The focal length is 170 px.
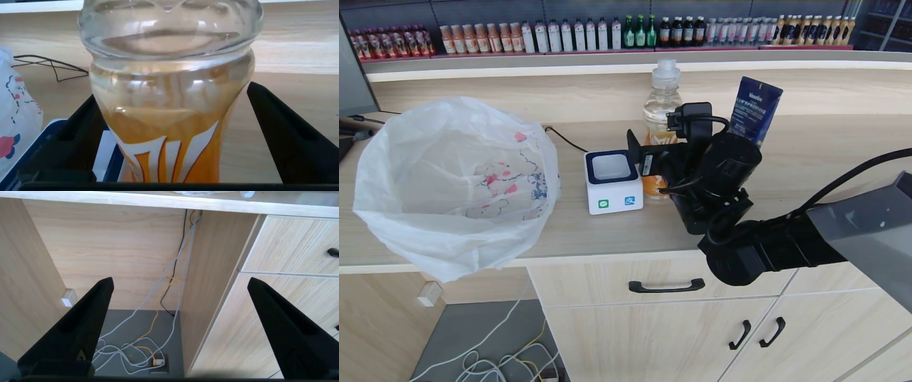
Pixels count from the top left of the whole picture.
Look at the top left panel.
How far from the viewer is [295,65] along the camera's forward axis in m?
0.372

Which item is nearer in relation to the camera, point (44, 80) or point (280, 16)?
point (280, 16)

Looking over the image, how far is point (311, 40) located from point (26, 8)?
2.148 ft

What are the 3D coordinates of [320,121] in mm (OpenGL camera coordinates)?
(214, -36, -242)

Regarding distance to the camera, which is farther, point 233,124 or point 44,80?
point 44,80

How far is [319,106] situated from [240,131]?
148 millimetres

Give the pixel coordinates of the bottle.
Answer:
[169,69]

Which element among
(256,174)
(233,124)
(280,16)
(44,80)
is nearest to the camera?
(256,174)

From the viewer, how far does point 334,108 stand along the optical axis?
0.866ft

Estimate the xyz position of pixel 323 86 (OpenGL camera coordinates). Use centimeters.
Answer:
(28.5, 1.8, -31.7)

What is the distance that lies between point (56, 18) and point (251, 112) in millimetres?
532

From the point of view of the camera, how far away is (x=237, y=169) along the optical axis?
18.6cm

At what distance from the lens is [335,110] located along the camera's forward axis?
25.8 cm

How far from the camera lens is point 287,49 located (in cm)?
36.2

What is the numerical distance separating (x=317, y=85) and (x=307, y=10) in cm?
14.1

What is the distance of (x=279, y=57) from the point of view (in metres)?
0.374

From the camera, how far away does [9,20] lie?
1.633ft

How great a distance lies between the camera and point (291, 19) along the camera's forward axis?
335 millimetres
